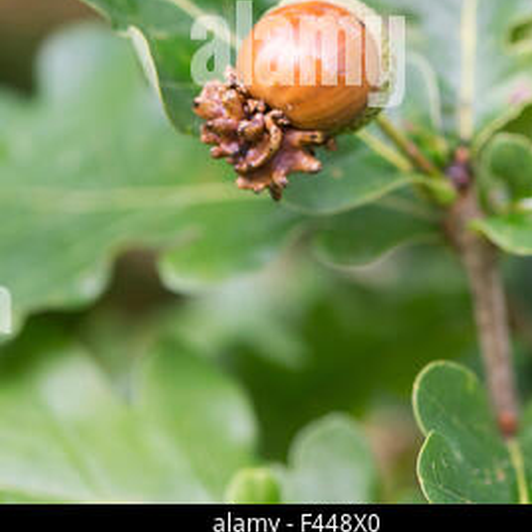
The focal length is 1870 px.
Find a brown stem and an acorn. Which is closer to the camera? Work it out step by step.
Brown stem: pixel (487, 306), depth ~ 25.3 cm
Acorn: pixel (294, 88), depth ~ 21.3 cm
Depths: 21.3 < 25.3
Answer: acorn
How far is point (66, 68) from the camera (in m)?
0.33
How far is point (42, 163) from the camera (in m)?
0.29
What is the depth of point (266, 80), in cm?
21.3
